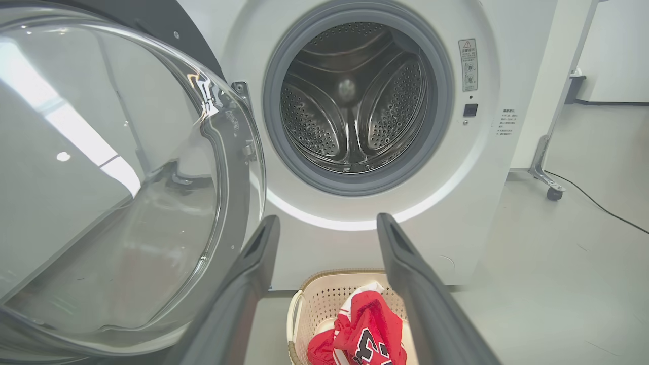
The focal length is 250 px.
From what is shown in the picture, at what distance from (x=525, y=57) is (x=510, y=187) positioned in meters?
0.97

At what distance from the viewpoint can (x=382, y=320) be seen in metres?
0.45

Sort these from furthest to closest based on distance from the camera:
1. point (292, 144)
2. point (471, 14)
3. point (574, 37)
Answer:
point (574, 37) → point (292, 144) → point (471, 14)

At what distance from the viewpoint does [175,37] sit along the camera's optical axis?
0.857 ft

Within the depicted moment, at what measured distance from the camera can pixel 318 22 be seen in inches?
14.86

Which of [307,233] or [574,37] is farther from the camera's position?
[574,37]

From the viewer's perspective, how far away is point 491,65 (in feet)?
1.26

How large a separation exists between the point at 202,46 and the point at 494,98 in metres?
0.45

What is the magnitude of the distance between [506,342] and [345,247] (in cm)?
46.8

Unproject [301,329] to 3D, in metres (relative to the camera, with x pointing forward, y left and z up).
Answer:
(0.466, 0.046, -0.254)

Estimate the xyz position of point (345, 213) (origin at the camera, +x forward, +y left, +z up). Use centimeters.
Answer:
(53.7, -4.3, -3.9)

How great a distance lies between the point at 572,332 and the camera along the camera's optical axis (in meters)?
0.63

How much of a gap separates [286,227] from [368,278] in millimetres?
214

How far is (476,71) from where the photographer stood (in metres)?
0.39

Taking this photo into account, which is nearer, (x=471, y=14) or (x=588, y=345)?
(x=471, y=14)

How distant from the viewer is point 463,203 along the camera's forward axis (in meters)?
0.50

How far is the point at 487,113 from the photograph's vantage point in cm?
42.1

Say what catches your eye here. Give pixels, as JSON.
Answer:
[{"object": "dark cable", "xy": [598, 203]}]
